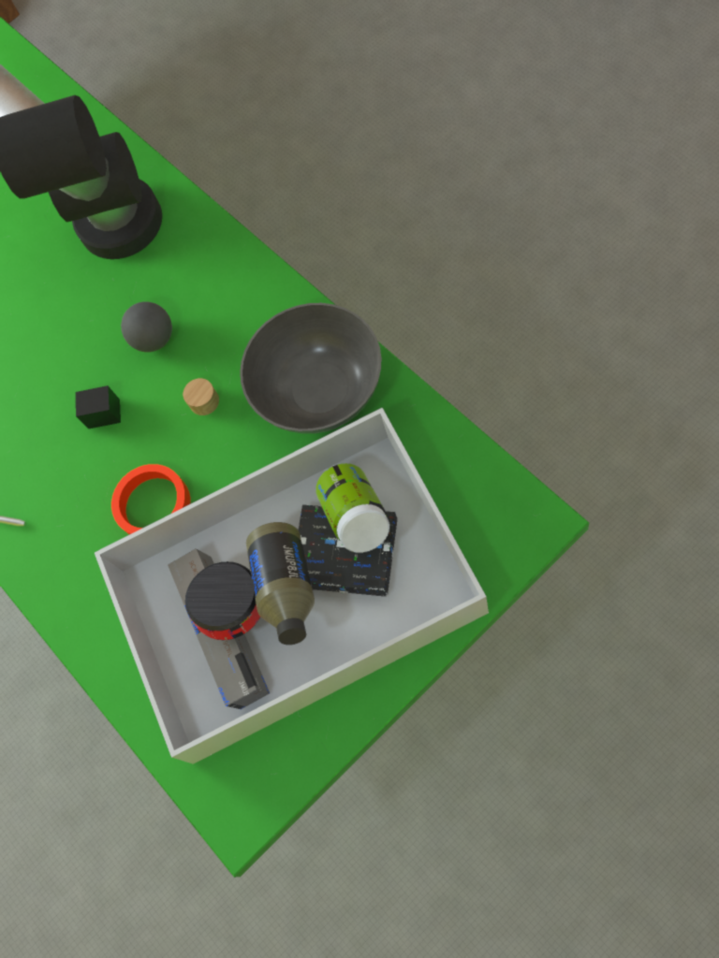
Prompt: Please check if the cylinder at (x=200, y=397)'s width goes beyond 0.058 meters. Answer yes or no.
Response: No.

Prompt: So how far away from us is the cylinder at (x=200, y=397) in this picture? Report lengths in meters. No need to be exact.
Response: 1.3 meters.

Prompt: Would the ball make it through a 0.042 meters-wide passage? Answer yes or no.
Response: No.

